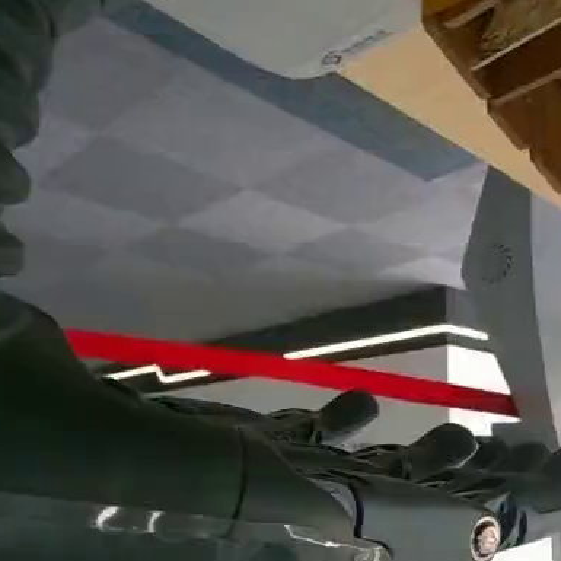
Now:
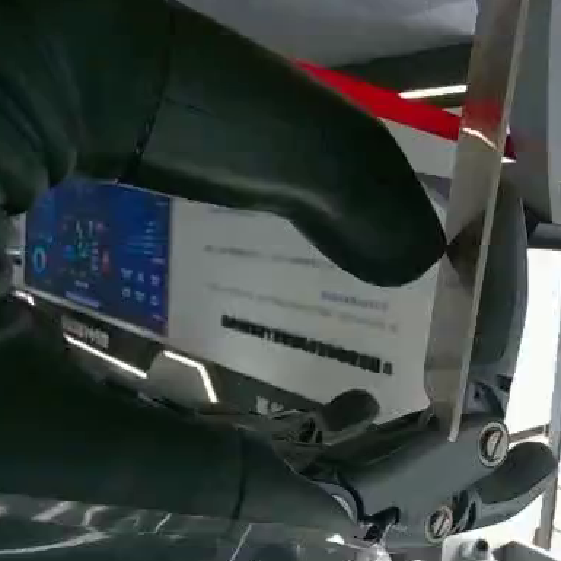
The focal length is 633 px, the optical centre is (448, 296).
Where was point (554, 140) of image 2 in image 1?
[554, 396]
